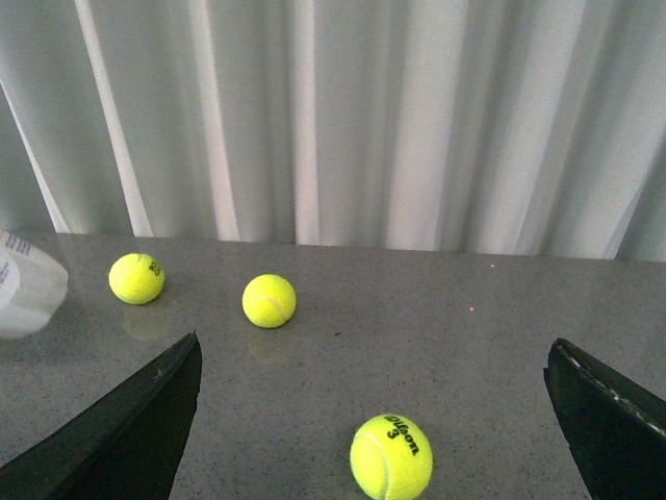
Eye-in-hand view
Input: What's the planar correction from the current tool axis to the tennis ball seen at [391, 453] (centimetres)? No need to be exact. Number only. Positive means right and down.
Output: 4, 22
Input: What's the remaining forward stroke to the tennis ball seen at [391, 453] (centimetres)? No need to be exact. Number only.
Output: 12
